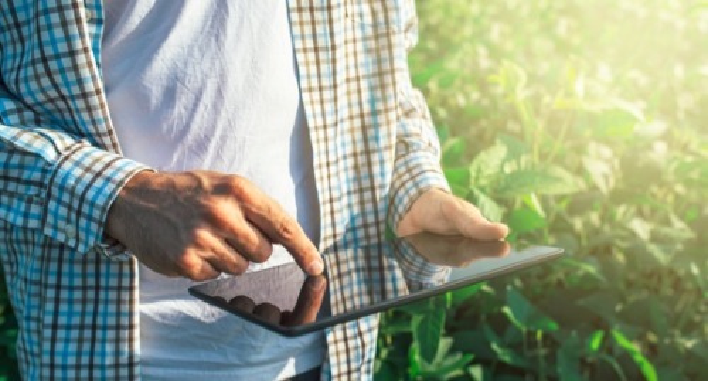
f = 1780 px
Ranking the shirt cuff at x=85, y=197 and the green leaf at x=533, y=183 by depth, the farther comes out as the green leaf.
